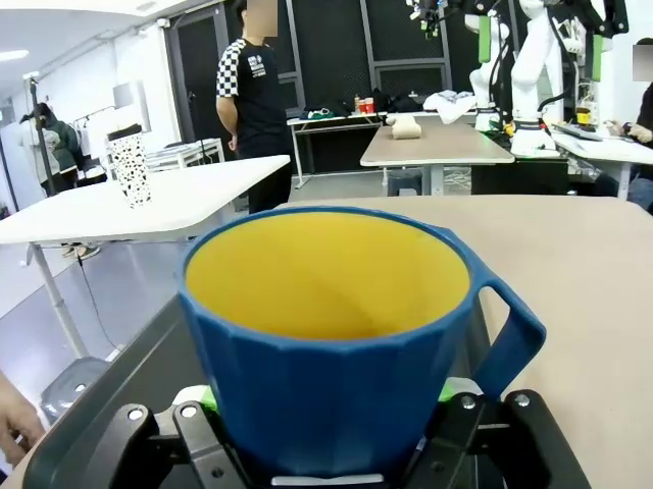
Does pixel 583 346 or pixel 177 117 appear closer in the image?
pixel 583 346

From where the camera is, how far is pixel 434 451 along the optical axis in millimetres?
77

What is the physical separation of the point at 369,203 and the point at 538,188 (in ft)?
3.830

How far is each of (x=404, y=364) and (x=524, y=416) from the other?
0.167 ft

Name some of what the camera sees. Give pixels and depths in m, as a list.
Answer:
- white black-patterned cup [130, 169]: 0.713 m
- mug [327, 357]: 0.061 m

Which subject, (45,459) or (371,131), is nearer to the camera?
(45,459)

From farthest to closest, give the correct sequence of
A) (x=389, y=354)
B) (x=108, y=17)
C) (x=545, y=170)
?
(x=108, y=17) → (x=545, y=170) → (x=389, y=354)

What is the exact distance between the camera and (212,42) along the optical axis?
13.589ft

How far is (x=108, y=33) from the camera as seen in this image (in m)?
3.977

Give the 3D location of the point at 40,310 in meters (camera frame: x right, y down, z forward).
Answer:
(-2.141, 0.438, 2.149)

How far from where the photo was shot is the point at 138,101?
4312 millimetres

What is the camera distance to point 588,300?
10.13 inches

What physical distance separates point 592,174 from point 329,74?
123.43 inches

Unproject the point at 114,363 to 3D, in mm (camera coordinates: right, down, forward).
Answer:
(-163, 86, 243)

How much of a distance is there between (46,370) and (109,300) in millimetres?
716

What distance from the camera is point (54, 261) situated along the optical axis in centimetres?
293.0

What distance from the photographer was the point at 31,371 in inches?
59.39

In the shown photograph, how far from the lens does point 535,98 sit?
1244mm
